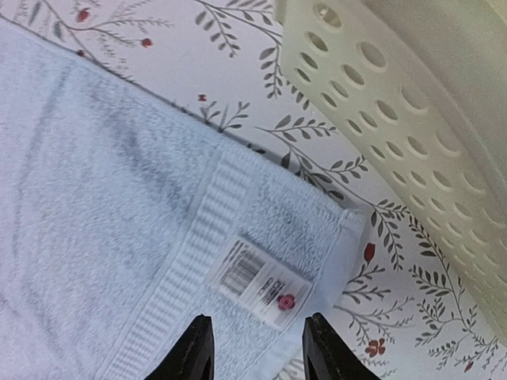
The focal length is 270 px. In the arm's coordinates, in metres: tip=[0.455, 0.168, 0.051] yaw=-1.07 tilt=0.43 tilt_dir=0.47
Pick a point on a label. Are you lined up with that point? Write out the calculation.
Label: at (245, 273)
Where the gripper would land: (256, 292)
Offset right in the image ≈ -0.005 m
Offset up in the image ≈ 0.010 m
Image right, in the arm's axes = (cos(yaw), sin(yaw)) = (cos(-1.07), sin(-1.07)) = (0.480, -0.877)
Image up, in the arm's axes = (-sin(yaw), cos(yaw)) = (0.877, 0.480)
Move = offset right × image right + offset up × image up = -0.005 × (0.480, -0.877) + 0.010 × (0.877, 0.480) = (0.006, 0.009) m
New position = tip + move = (0.455, 0.168) + (0.006, 0.009) = (0.461, 0.177) m
Distance to move = √(0.006² + 0.009²) = 0.011 m
Lined up (within 0.02 m)? 0.011 < 0.02, so yes
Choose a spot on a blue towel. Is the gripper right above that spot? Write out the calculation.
Blue towel: at (125, 197)
Where the gripper would land: (256, 292)
Offset right in the image ≈ -0.065 m
Offset up in the image ≈ 0.049 m
Image right, in the arm's axes = (cos(yaw), sin(yaw)) = (cos(-1.07), sin(-1.07)) = (0.480, -0.877)
Image up, in the arm's axes = (-sin(yaw), cos(yaw)) = (0.877, 0.480)
Move = offset right × image right + offset up × image up = -0.065 × (0.480, -0.877) + 0.049 × (0.877, 0.480) = (0.012, 0.081) m
New position = tip + move = (0.455, 0.168) + (0.012, 0.081) = (0.467, 0.249) m
Distance to move = √(0.012² + 0.081²) = 0.082 m
Lined up (within 0.02 m)? 0.082 ≥ 0.02, so no
